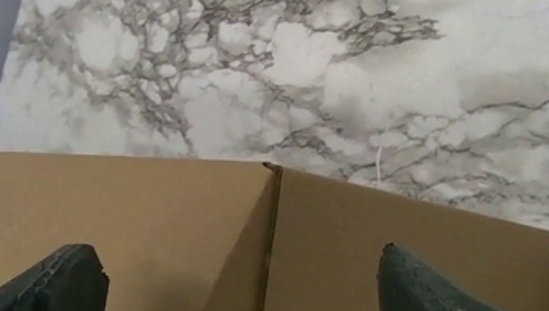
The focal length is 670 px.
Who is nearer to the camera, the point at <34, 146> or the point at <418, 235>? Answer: point at <418, 235>
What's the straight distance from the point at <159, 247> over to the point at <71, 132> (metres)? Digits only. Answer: 0.466
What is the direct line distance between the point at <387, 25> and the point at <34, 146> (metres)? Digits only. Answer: 0.413
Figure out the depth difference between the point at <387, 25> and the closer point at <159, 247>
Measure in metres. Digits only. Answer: 0.209
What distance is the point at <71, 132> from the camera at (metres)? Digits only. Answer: 0.605
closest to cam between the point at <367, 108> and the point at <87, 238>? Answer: point at <87, 238>
